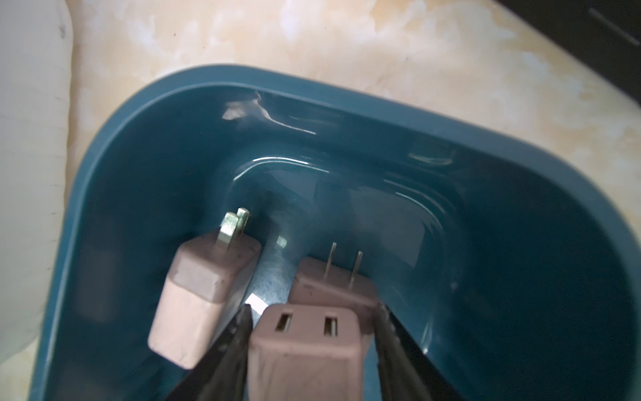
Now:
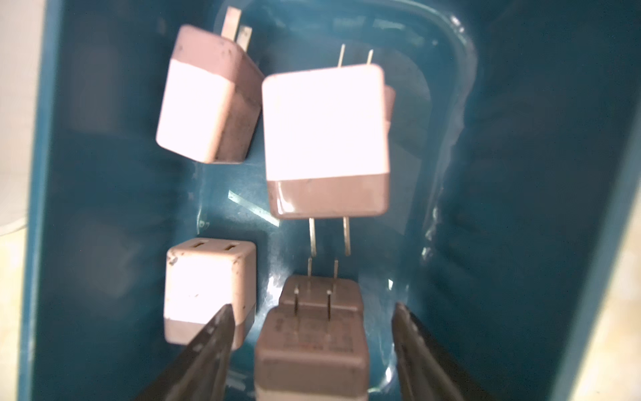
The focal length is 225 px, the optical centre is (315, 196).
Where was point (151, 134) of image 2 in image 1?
[145, 316]
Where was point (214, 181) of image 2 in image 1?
hidden
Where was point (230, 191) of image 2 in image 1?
hidden
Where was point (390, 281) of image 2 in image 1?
out of view
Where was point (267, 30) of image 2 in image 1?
[265, 197]
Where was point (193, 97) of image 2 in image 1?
[185, 317]
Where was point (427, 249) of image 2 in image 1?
out of view
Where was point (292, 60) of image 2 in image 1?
[288, 222]
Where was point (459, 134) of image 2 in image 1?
[445, 311]
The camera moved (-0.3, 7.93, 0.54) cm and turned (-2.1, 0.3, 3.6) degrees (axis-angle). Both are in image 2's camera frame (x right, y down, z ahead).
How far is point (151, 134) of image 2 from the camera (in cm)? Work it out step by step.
In image 1: (145, 316)
Lens distortion: small, but non-square pixels can throw off triangulation
Estimated depth ~ 10.1 cm
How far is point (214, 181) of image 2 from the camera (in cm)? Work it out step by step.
In image 1: hidden, so can't triangulate
Estimated depth ~ 13.0 cm
